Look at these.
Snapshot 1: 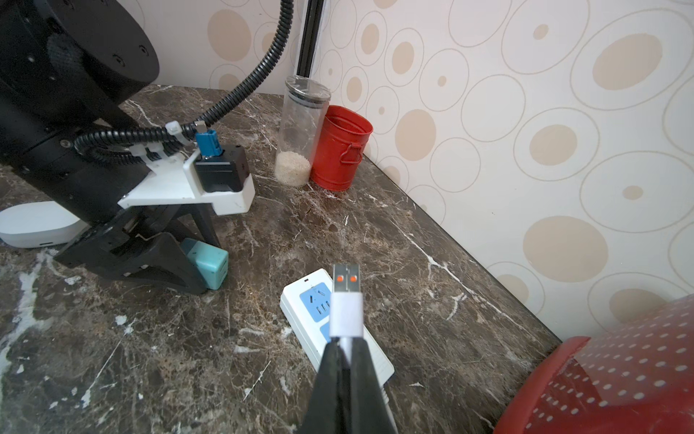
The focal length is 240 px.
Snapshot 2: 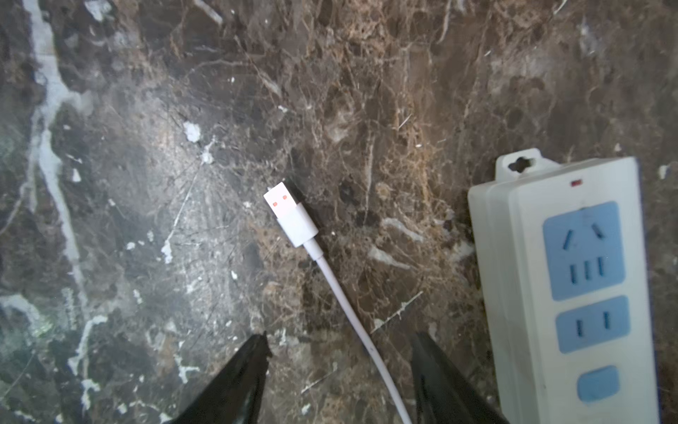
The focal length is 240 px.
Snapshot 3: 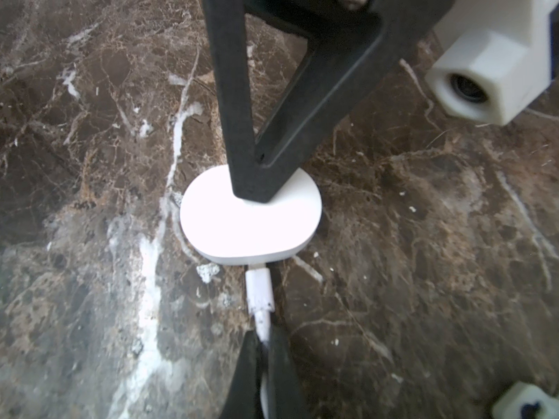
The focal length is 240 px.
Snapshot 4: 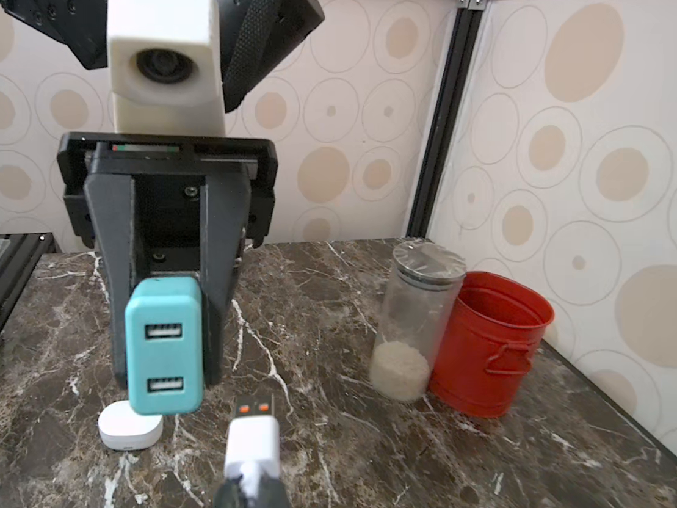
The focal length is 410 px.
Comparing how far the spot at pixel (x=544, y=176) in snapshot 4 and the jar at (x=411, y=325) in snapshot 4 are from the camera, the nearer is the jar at (x=411, y=325) in snapshot 4.
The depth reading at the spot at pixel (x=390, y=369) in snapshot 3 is 10.0 cm.
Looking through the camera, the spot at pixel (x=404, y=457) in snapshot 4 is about 41.3 cm away.
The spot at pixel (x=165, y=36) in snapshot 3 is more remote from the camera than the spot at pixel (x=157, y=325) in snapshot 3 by 7.3 cm.
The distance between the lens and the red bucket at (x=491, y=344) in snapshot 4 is 43.7 cm.
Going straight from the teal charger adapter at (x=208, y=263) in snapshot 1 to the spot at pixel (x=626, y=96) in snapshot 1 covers 54.4 cm.
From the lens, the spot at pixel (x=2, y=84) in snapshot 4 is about 54.8 cm away.
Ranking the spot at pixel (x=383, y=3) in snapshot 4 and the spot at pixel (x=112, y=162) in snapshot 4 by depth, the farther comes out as the spot at pixel (x=383, y=3) in snapshot 4.
